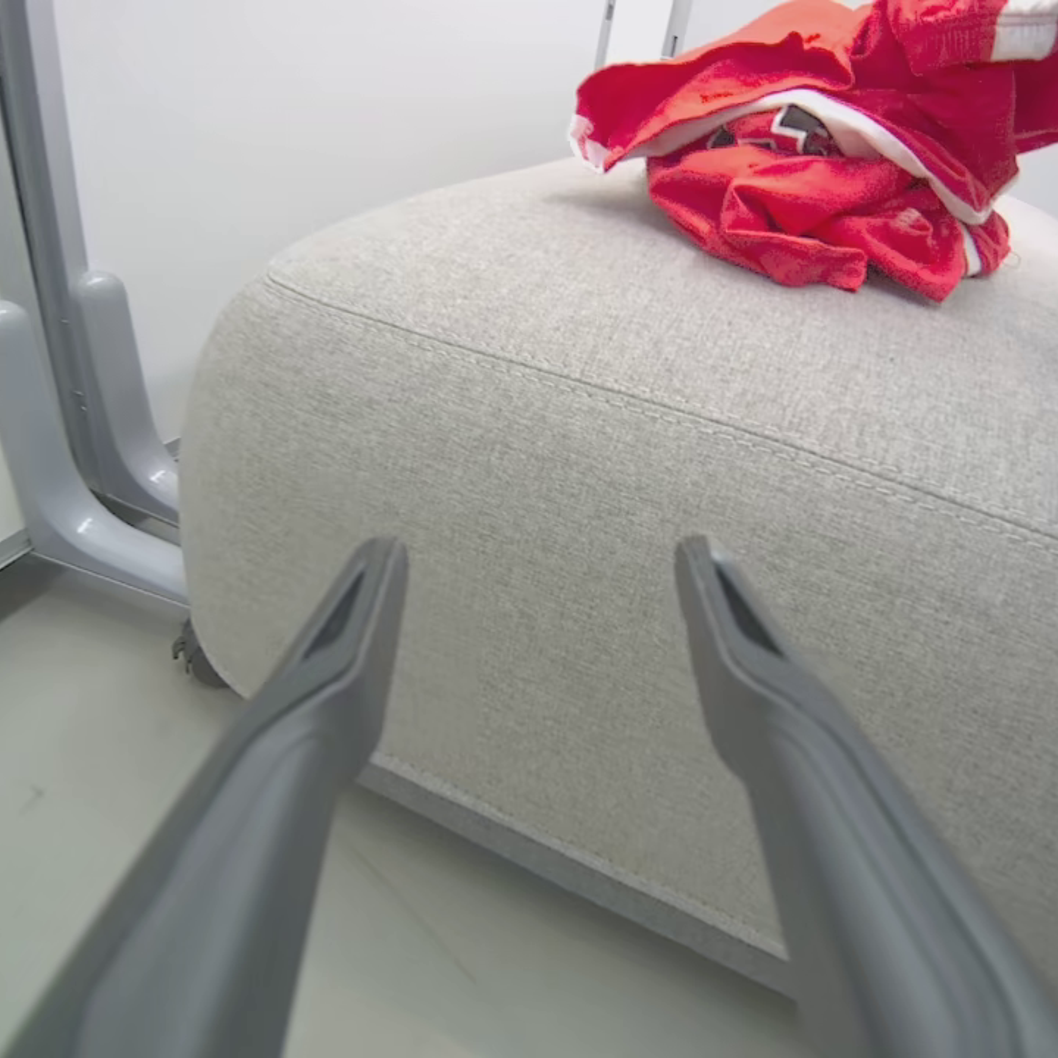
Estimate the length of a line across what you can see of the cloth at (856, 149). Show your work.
Actual size ≈ 20.5 cm
Edges: (576, 149), (1026, 149)
Size in the image = 1026 − 576 = 450 px
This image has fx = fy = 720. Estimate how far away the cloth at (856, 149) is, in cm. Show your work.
Depth = focal length × actual size / size in the image = 720 × 20.5 / 450 = 32.8 cm
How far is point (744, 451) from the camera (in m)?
0.24
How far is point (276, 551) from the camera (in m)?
0.32
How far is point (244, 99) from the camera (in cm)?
57.9
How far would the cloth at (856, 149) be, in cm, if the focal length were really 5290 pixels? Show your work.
Depth = focal length × actual size / size in the image = 5290 × 20.5 / 450 = 241.0 cm
